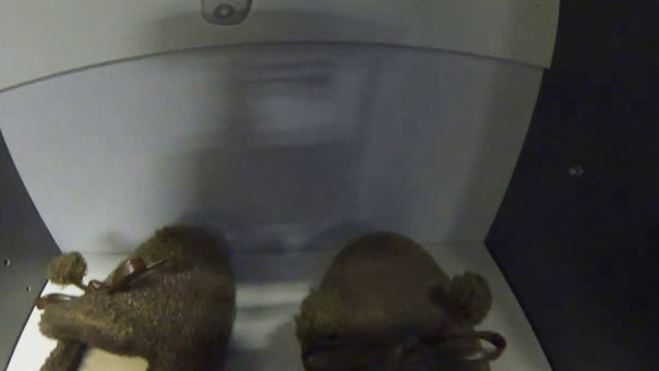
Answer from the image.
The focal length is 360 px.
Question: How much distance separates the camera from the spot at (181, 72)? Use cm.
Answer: Estimated at 16.9cm.

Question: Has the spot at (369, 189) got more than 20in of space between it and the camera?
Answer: No

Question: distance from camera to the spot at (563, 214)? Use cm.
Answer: About 19.3cm from the camera.

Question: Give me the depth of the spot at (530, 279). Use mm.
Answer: 225mm.

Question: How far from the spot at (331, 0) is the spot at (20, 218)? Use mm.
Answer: Roughly 252mm in a straight line.

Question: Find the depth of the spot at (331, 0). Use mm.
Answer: The camera is 157mm from the spot at (331, 0).

